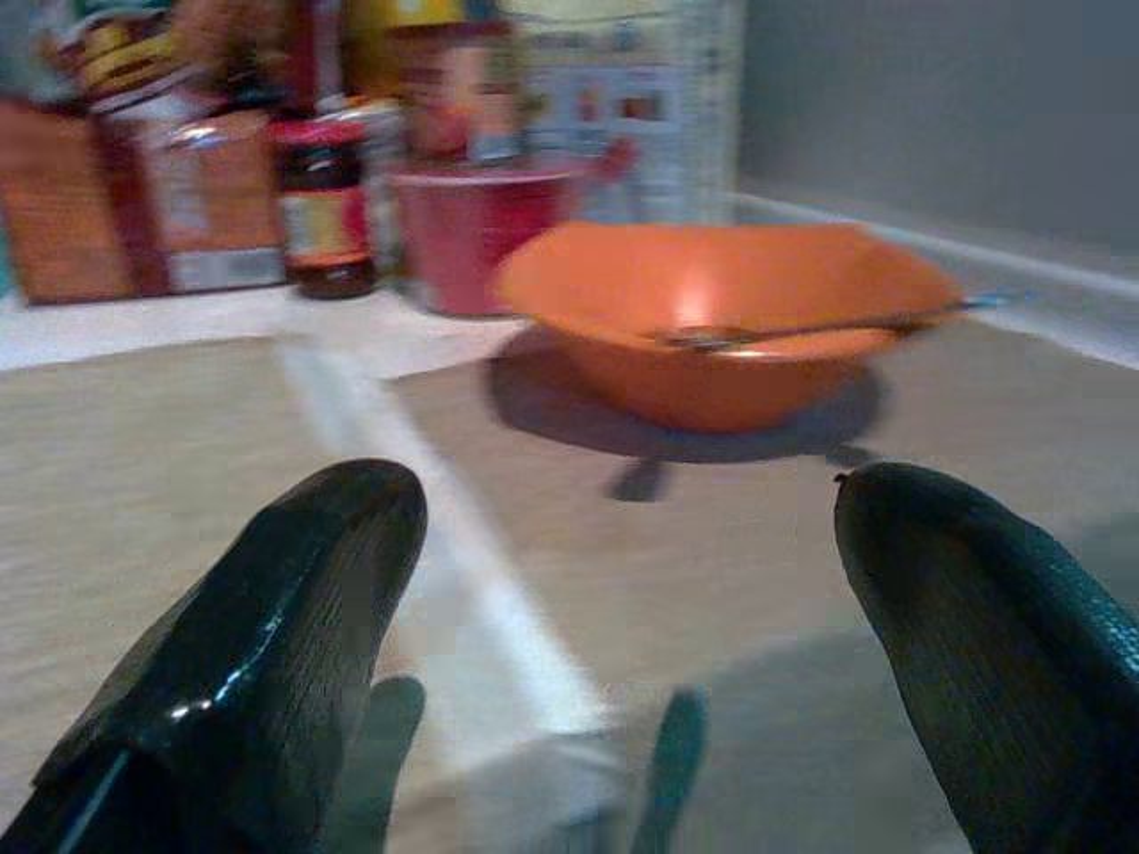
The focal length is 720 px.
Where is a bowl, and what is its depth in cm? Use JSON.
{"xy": [682, 280], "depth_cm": 38.7}
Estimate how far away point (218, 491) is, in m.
0.266
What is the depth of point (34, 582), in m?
0.218
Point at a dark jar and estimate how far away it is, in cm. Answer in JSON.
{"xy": [317, 152], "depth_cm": 45.1}
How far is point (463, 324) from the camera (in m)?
0.443
